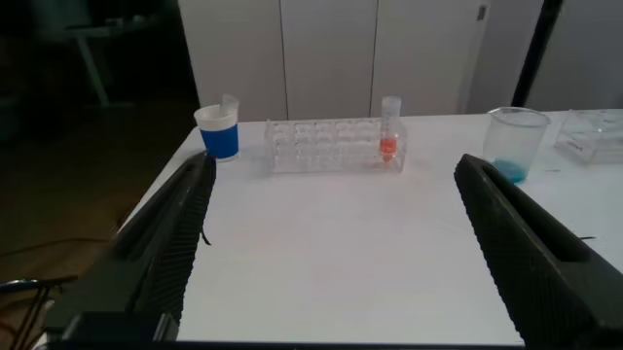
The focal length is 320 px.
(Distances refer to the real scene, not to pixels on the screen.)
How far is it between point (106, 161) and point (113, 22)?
1744 mm

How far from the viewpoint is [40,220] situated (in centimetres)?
170.5

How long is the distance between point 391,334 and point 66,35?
381.8 centimetres

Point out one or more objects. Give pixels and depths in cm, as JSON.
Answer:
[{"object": "red tube", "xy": [389, 136], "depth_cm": 52.3}]

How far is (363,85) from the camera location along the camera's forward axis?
1.444 metres

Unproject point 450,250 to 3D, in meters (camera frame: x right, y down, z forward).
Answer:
(0.180, 0.095, 0.391)

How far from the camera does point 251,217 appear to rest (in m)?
0.460

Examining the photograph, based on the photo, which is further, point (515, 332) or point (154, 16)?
point (154, 16)

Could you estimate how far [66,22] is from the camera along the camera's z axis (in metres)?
2.916

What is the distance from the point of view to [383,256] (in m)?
0.387

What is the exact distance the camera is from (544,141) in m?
0.616

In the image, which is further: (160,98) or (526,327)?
(160,98)

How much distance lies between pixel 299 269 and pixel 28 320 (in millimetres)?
1135

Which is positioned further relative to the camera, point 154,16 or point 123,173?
point 154,16

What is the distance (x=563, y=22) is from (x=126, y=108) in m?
3.439

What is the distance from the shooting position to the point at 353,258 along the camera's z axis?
38.6 cm

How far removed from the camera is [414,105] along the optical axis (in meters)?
1.335

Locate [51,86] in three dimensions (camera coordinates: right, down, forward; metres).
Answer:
(-2.386, -0.828, 2.920)
